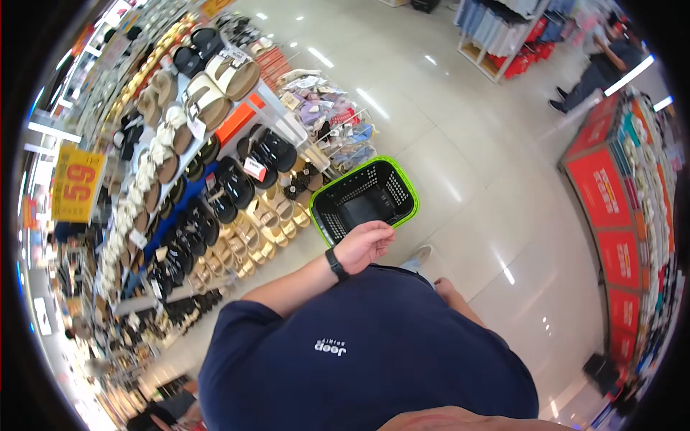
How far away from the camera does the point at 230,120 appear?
0.664 m

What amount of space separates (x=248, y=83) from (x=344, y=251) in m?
0.399

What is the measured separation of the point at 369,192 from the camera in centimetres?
165.3

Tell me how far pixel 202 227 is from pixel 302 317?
68.1 centimetres

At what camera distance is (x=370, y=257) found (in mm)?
468

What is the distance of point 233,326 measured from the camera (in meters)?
0.269

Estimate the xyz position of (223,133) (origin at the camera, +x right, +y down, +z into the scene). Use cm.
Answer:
(-47.8, -32.1, 66.4)

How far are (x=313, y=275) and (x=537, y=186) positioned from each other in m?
2.781

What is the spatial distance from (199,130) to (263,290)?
1.222 feet

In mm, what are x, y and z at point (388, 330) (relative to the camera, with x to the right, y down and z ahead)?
(49, 155, 283)

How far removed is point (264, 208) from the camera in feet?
3.507

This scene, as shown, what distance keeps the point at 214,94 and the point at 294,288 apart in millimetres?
448

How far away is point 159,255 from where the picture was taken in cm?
76.1

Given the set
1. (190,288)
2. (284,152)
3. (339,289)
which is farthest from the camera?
(190,288)

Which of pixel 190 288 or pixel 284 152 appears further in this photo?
pixel 190 288

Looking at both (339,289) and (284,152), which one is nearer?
(339,289)

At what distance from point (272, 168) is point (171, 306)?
1599 millimetres

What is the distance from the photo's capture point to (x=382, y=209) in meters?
1.673

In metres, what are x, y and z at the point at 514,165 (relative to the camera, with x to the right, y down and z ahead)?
(1.704, -0.587, 1.832)

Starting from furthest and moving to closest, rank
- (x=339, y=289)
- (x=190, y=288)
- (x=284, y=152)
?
(x=190, y=288) → (x=284, y=152) → (x=339, y=289)

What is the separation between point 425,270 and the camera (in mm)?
1537

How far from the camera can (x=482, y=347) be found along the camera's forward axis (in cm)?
24.4
